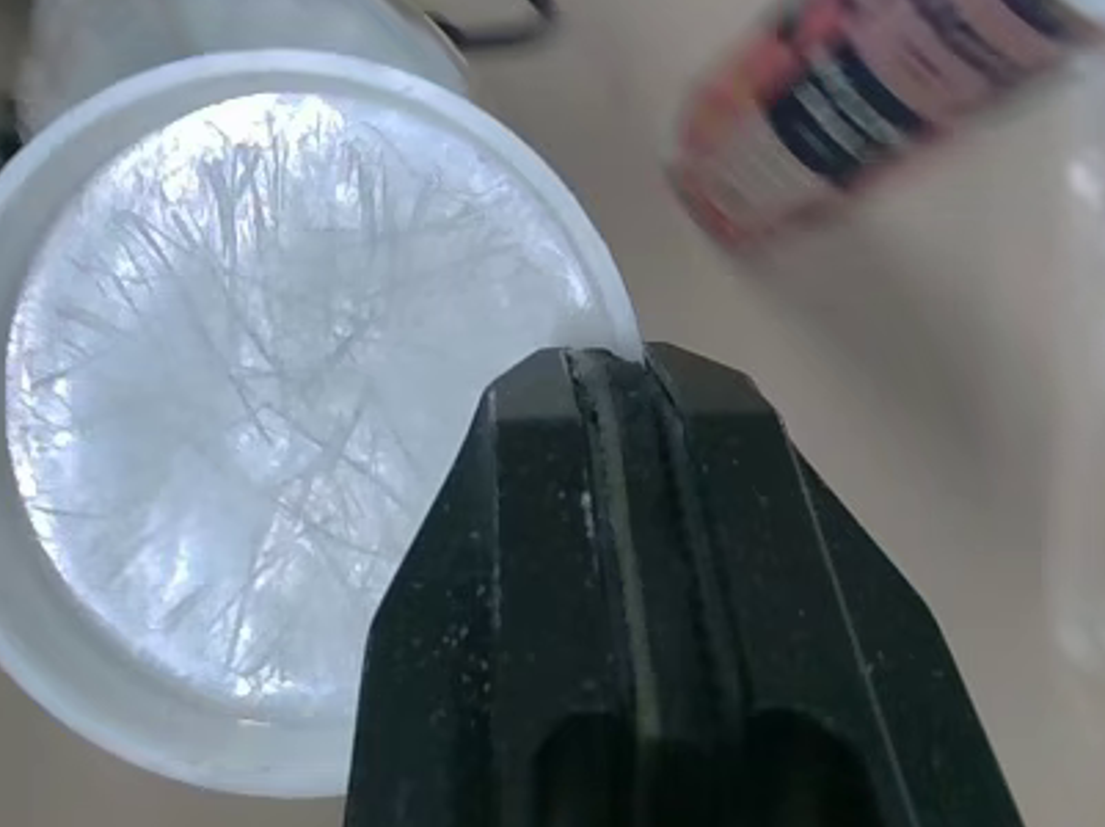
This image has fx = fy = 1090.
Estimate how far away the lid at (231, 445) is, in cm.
10.7
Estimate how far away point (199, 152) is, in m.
0.110
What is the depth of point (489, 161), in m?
0.112
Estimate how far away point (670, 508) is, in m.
0.067
